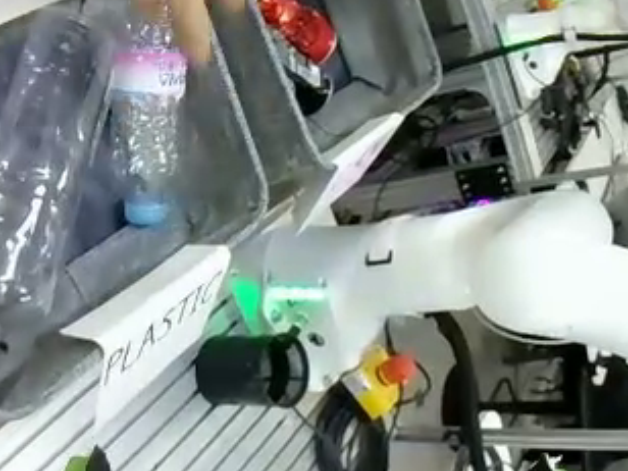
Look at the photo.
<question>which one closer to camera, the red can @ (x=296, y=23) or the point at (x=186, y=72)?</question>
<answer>The point at (x=186, y=72)</answer>
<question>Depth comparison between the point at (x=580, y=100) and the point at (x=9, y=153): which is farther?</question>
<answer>The point at (x=580, y=100)</answer>
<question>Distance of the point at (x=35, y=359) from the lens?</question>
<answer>437 mm</answer>
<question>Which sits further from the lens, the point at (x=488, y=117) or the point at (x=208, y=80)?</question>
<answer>The point at (x=488, y=117)</answer>
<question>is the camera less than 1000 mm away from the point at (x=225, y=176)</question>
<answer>Yes</answer>
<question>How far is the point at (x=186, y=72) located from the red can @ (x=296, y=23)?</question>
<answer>185 mm</answer>
